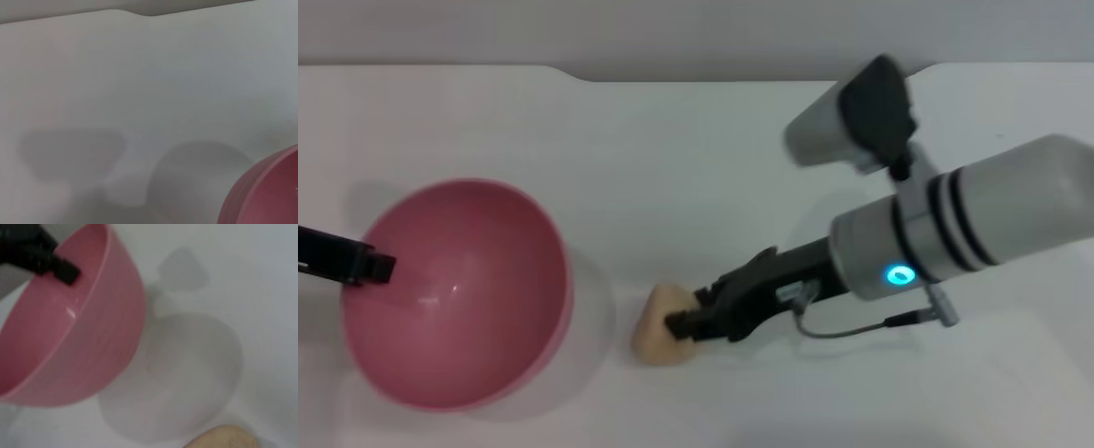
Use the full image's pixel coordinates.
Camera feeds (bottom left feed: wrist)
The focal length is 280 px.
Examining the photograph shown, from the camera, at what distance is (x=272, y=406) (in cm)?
22.5

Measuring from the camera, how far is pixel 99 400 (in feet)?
1.034
